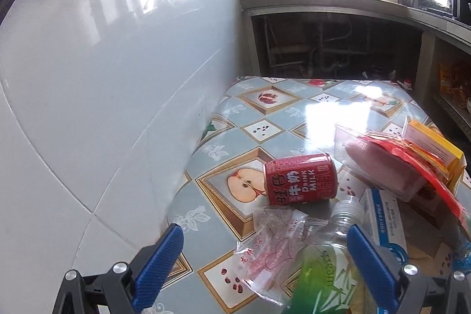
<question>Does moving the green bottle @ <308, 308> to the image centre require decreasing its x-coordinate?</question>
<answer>yes</answer>
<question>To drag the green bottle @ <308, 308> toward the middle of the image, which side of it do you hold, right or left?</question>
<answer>left</answer>
